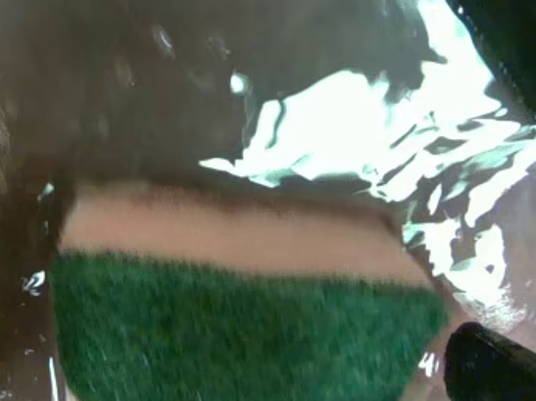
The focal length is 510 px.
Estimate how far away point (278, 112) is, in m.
0.089
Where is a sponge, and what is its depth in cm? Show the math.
Position in the image: (240, 338)
Endpoints: (54, 312), (446, 312)
Size in the image = 446 - 54 = 392 px
Physical size ≈ 7.2 cm
Distance from the camera = focal length * physical size / size in the image = 510 * 7.2 / 392 = 9.4 cm
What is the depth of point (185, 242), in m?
0.086
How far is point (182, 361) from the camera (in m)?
0.089
